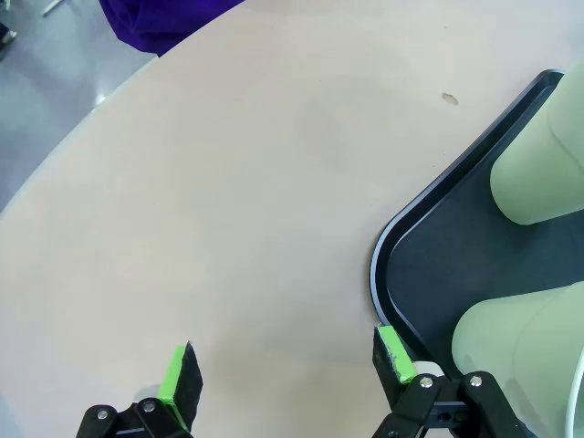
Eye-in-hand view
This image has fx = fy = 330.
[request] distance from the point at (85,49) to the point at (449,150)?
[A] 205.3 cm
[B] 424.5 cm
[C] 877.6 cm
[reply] [A] 205.3 cm
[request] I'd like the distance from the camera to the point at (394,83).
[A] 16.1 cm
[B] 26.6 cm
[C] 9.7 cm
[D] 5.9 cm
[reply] [B] 26.6 cm
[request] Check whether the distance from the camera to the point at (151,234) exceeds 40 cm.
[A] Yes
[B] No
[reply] [B] No
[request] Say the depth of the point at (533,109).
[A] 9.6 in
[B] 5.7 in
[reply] [A] 9.6 in
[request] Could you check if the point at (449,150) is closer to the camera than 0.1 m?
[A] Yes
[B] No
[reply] [B] No
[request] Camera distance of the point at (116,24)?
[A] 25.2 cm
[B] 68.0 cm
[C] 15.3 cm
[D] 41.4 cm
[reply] [D] 41.4 cm
